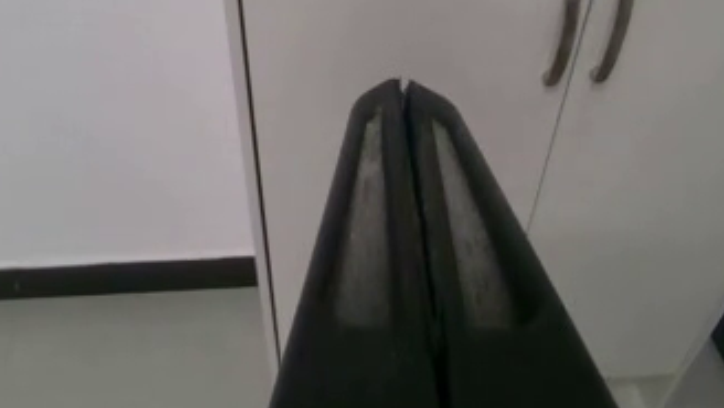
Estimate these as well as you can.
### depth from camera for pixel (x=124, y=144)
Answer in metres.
0.885 metres

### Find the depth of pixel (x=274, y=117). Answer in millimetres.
517 millimetres

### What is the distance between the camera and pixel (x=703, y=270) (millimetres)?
742 millimetres

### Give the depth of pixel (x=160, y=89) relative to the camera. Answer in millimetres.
825 millimetres

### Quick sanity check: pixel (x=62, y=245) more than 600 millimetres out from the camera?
yes

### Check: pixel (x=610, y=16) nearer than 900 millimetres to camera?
yes

